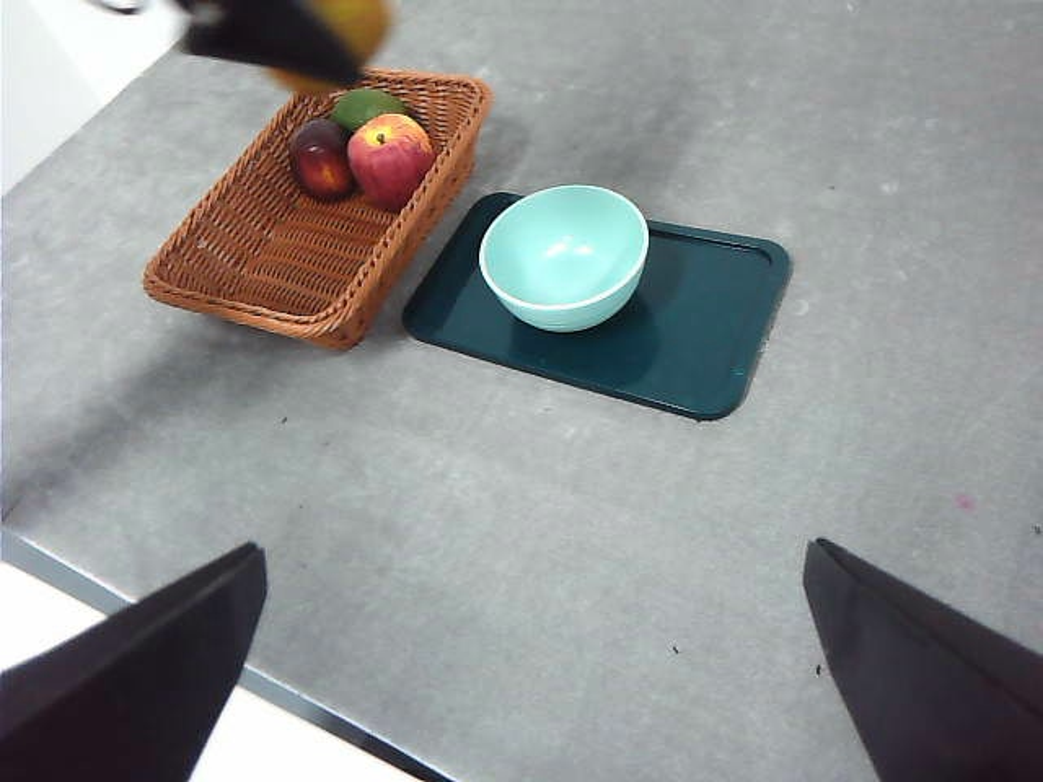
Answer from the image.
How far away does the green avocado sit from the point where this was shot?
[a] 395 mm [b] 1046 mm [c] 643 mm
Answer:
c
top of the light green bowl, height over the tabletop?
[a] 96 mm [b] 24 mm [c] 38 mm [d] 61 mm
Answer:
d
